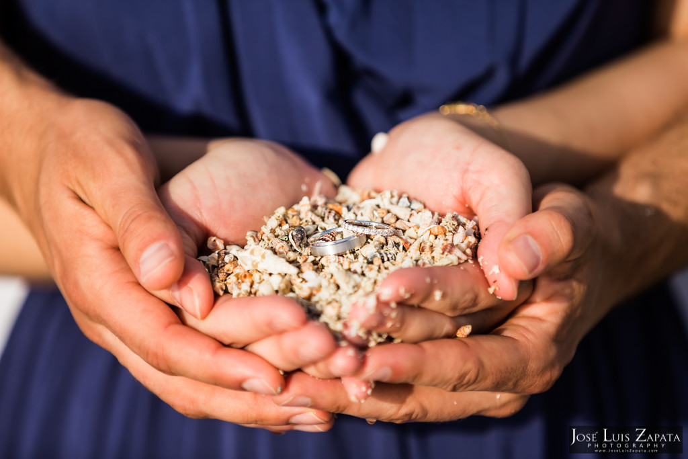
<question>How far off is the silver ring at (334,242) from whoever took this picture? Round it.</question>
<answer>approximately 23 cm</answer>
